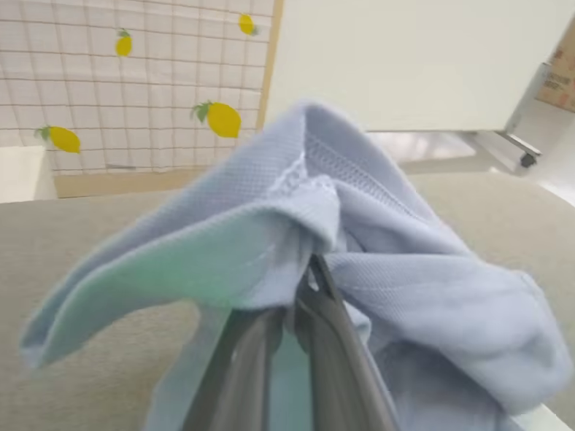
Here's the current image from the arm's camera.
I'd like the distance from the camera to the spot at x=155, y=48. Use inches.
26.7 in from the camera.
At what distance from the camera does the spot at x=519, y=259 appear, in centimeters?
I'd estimate 36.2 cm.
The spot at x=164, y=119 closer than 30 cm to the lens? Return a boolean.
false
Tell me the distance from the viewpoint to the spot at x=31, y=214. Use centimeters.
Approximately 28.5 cm.
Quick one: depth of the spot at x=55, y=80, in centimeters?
64.7 cm from the camera.
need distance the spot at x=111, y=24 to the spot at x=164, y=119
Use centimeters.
Just about 20.8 cm.
